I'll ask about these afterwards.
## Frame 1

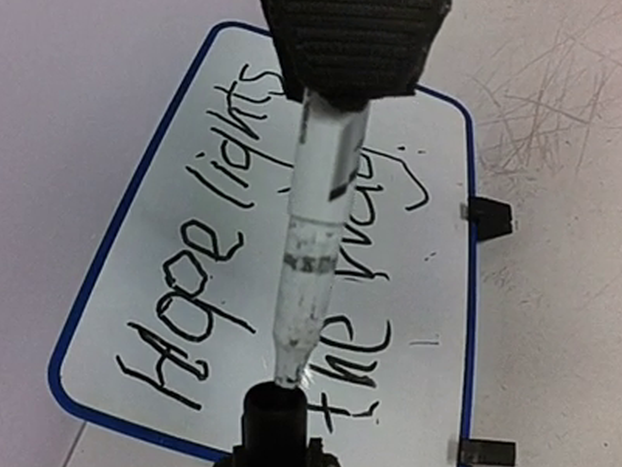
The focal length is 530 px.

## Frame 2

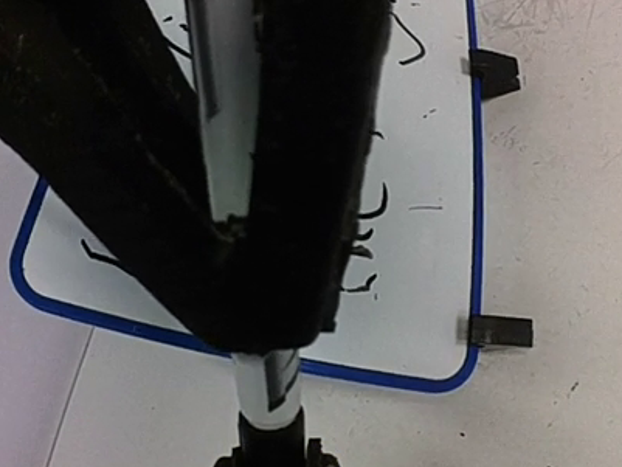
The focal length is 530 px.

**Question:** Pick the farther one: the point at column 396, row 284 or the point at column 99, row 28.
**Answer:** the point at column 396, row 284

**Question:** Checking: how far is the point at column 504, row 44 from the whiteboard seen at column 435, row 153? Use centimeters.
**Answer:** 11.5 cm

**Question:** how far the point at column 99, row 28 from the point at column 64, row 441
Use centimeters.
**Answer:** 61.5 cm

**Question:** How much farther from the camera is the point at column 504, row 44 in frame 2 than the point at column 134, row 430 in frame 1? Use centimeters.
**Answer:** 10.1 cm

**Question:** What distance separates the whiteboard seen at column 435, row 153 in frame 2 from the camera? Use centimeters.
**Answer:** 26.6 cm

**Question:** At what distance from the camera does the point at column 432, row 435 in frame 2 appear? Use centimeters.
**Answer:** 26.0 cm

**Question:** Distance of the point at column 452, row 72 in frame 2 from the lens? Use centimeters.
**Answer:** 29.0 cm

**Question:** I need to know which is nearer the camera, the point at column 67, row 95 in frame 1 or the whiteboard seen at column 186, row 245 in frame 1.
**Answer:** the whiteboard seen at column 186, row 245 in frame 1

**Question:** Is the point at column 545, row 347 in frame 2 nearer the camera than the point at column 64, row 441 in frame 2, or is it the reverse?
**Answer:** the point at column 545, row 347 in frame 2

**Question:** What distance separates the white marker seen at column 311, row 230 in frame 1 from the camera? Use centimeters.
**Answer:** 7.9 cm

